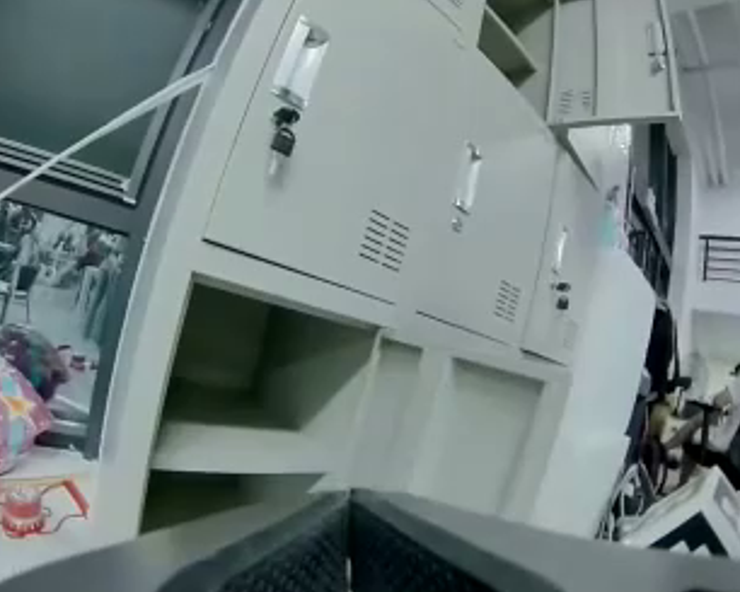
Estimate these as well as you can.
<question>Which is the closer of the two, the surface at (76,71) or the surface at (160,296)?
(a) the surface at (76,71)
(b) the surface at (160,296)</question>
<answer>(b) the surface at (160,296)</answer>
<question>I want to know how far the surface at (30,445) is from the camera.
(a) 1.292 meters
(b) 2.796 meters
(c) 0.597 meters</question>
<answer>(c) 0.597 meters</answer>
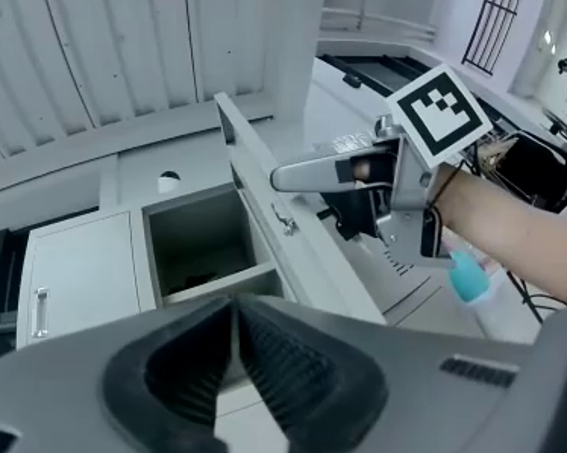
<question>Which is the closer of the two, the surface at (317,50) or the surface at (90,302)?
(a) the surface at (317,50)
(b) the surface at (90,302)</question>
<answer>(b) the surface at (90,302)</answer>
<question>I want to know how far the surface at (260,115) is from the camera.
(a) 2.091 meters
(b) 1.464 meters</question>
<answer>(b) 1.464 meters</answer>
